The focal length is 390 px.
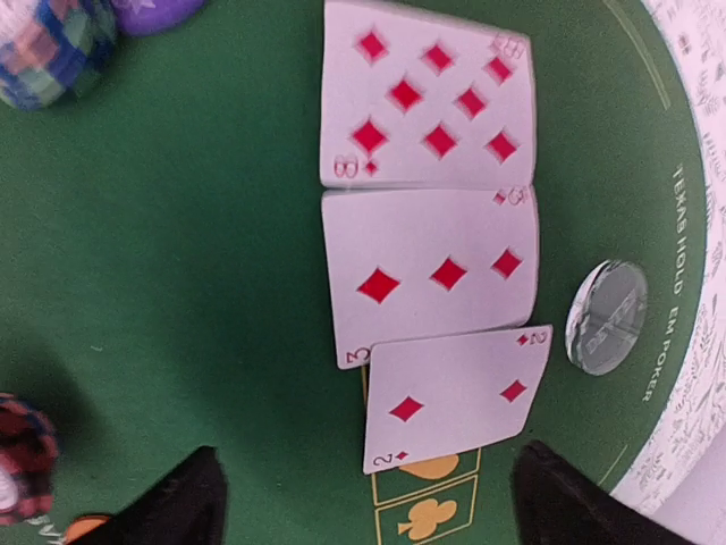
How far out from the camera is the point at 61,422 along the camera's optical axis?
0.340 feet

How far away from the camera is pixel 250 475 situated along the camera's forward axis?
0.132 metres

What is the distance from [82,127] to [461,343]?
15.1 cm

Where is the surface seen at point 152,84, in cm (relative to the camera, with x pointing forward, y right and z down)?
(9.4, -6.3, -5.5)

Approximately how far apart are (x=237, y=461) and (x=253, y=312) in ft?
0.199

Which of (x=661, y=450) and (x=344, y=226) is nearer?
(x=344, y=226)

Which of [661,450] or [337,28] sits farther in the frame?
[661,450]

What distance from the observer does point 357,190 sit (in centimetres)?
12.0

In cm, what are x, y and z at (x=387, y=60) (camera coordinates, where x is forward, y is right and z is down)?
(11.3, 0.7, -6.8)

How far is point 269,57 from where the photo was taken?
0.338 feet

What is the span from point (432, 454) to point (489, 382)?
4.1 cm

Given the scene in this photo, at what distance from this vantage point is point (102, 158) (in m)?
0.094

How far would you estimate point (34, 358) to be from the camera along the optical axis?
0.097 meters

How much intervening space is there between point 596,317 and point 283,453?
153 millimetres

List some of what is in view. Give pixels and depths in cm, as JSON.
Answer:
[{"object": "eight", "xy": [425, 97], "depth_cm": 12.0}, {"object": "green mat", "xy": [171, 284], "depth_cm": 10.9}]

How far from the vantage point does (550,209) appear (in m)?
0.148

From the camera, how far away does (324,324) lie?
0.128 meters

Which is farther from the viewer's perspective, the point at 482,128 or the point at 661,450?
the point at 661,450
